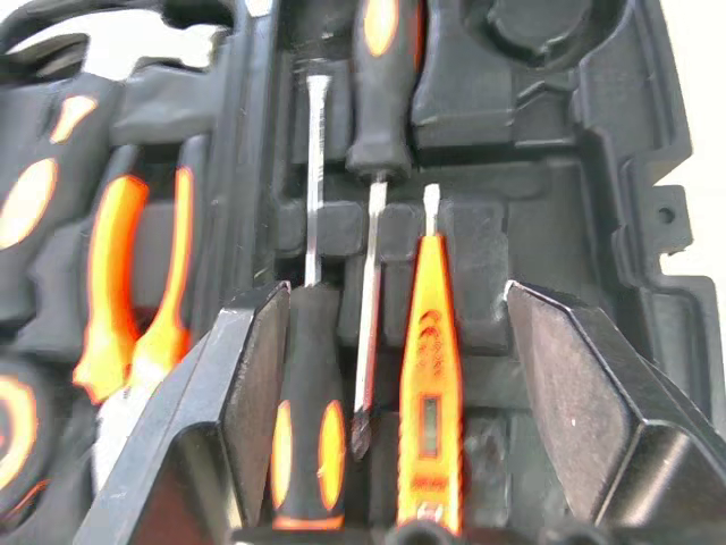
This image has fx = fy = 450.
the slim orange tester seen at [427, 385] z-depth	14 cm
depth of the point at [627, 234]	14 cm
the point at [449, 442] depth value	13 cm
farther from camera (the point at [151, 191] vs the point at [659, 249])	the point at [151, 191]
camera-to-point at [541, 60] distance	16 cm
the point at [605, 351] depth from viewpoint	8 cm
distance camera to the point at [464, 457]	14 cm
